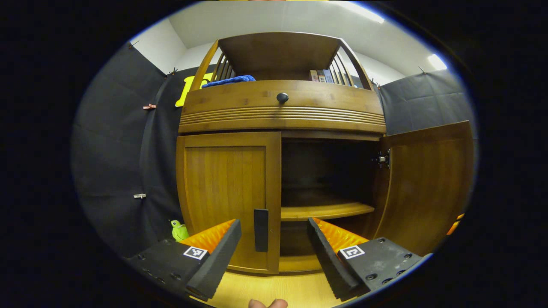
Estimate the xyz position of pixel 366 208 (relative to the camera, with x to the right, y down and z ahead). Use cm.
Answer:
(25.1, 16.0, 28.0)

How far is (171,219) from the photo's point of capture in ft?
2.32

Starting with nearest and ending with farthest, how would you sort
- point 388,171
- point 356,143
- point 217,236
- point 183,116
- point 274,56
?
point 217,236
point 388,171
point 183,116
point 356,143
point 274,56

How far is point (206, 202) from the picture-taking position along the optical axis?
30.4 cm

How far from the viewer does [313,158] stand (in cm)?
64.0

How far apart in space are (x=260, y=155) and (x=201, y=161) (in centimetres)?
15.0

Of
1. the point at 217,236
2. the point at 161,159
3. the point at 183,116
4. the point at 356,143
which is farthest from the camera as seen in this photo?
the point at 161,159

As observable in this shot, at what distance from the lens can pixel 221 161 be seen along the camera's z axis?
0.996 feet

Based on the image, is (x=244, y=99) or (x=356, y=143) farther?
(x=356, y=143)

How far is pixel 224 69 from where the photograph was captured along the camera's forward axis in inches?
21.58

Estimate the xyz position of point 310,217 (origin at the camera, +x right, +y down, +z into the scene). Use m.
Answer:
(0.088, 0.163, 0.289)

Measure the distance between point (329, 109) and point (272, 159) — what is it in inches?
7.37

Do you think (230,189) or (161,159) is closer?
(230,189)

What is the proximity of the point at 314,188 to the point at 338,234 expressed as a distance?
0.52 meters

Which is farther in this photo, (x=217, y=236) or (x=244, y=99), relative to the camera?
(x=244, y=99)

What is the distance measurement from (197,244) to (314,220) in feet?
0.41

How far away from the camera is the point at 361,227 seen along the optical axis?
0.31m

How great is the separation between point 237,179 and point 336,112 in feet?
0.95

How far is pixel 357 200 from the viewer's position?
1.171ft

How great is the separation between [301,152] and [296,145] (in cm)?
4.5

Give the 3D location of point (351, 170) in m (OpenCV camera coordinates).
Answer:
(0.299, 0.061, 0.460)

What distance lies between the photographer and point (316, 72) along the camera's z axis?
0.53 m

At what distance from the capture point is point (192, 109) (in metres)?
0.31
